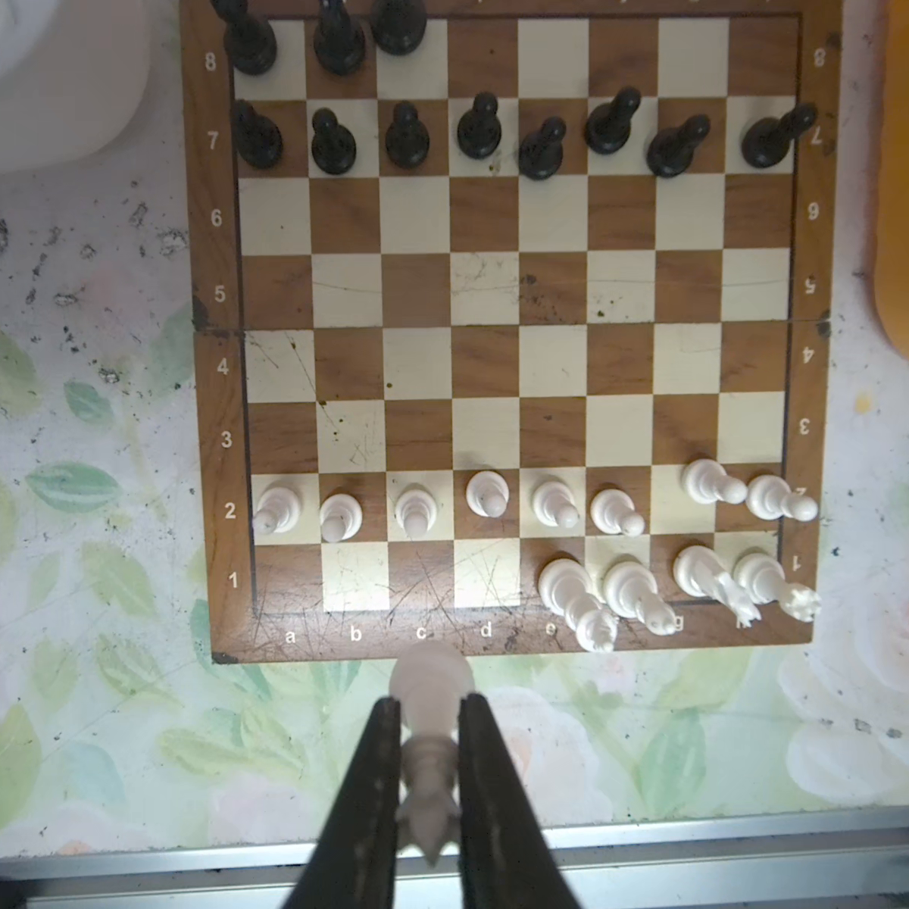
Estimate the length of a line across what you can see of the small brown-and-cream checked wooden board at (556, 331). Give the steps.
Real size ≈ 23.7 cm
Opposite edges: (196, 331), (827, 331)
Size in pixels = 827 - 196 = 631 px
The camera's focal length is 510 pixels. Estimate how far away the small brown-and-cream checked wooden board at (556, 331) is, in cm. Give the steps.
Distance = focal length × real size / size in pixels = 510 × 23.7 / 631 = 19.2 cm
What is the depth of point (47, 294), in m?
0.20
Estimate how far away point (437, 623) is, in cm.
20.0
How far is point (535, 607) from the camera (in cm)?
20.1
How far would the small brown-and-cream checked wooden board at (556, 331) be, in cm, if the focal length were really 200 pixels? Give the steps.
Distance = focal length × real size / size in pixels = 200 × 23.7 / 631 = 7.5 cm
